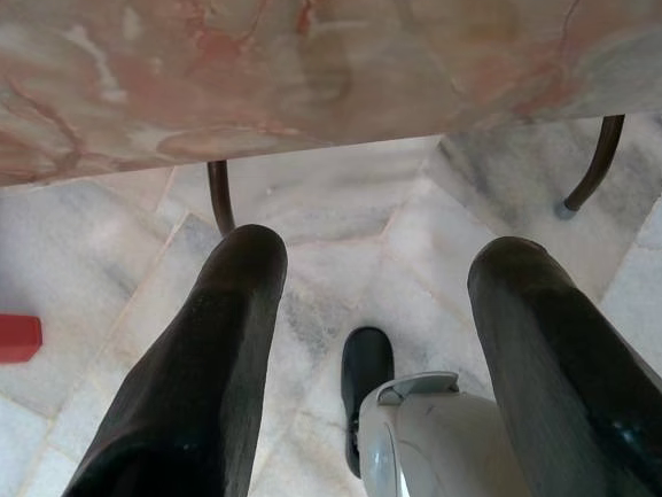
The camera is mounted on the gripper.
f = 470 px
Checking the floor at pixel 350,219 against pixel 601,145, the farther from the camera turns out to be the floor at pixel 350,219.
